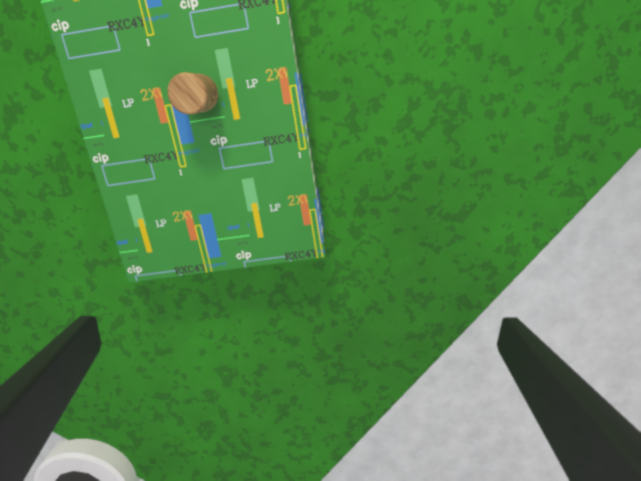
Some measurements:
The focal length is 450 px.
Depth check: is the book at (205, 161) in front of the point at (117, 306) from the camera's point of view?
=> yep
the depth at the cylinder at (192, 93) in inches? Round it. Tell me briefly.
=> It's about 10 inches away.
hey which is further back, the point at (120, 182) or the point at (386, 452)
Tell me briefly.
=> The point at (386, 452), it's more distant.
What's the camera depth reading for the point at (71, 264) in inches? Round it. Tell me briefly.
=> Roughly 14 inches from the viewpoint.
